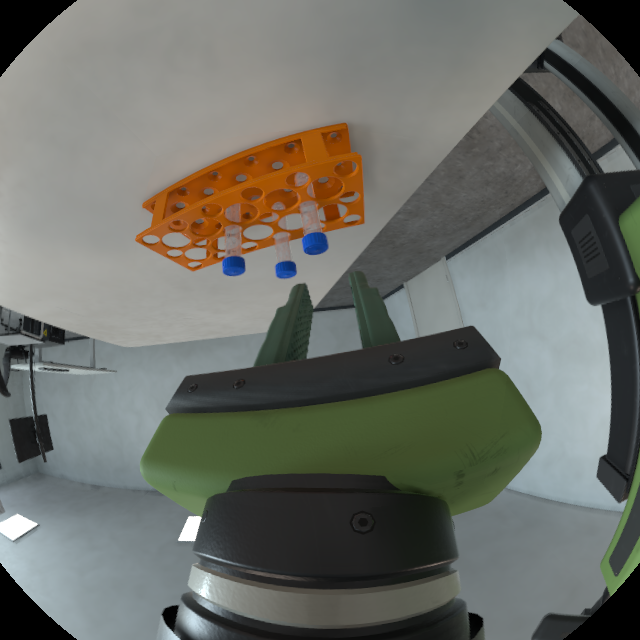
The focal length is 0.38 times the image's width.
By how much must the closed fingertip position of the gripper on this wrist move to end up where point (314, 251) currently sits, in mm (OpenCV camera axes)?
(-12, -33, 2)

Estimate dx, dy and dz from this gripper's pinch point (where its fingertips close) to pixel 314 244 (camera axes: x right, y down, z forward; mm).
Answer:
(-12, -35, -9)

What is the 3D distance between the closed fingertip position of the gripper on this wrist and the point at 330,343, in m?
3.74

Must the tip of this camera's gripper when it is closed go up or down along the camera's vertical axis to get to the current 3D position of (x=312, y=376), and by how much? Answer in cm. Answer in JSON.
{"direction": "down", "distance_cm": 3.8}

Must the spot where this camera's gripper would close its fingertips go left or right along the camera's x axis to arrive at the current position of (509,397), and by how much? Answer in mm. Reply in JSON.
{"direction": "right", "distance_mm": 36}

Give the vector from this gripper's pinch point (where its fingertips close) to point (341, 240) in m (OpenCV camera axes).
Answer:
(0.024, -0.099, 0.168)

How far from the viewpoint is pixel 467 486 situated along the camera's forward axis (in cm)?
3.6

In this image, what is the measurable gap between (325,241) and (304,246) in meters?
0.02

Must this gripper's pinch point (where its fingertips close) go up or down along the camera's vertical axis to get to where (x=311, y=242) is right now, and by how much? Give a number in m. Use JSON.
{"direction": "up", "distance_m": 0.036}

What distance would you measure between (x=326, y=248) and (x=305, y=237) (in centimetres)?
1.9

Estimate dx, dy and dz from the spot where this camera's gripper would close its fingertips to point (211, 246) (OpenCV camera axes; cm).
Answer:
(-11.7, -5.2, 3.5)

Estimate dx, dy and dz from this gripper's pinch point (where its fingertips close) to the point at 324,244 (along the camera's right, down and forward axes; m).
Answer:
(-0.005, -0.036, -0.007)

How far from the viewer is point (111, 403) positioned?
107.72 inches

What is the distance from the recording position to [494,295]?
6.191 feet

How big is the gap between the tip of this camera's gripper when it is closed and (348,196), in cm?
12.6

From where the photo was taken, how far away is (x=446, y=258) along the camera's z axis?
7.997ft

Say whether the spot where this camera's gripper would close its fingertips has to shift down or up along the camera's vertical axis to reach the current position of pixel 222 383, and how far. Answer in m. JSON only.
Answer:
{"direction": "down", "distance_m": 0.044}

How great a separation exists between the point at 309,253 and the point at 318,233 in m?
0.02

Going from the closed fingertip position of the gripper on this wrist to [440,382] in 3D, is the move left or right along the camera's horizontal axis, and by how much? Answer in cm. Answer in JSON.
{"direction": "right", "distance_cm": 2.3}

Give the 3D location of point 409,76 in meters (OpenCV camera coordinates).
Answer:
(0.064, -0.173, 0.101)
